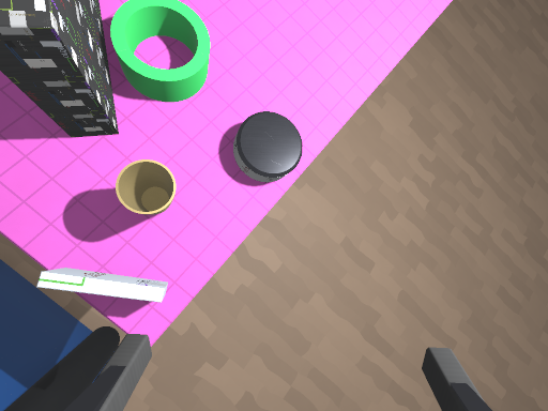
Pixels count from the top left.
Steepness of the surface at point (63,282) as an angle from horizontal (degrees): 1
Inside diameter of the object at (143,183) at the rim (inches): 1.8
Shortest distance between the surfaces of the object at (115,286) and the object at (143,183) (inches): 2.6
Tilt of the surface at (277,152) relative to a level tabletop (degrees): 0
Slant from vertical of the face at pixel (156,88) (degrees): 0
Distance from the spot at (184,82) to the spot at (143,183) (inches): 4.8
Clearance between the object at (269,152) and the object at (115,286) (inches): 6.2
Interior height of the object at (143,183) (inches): 3.0
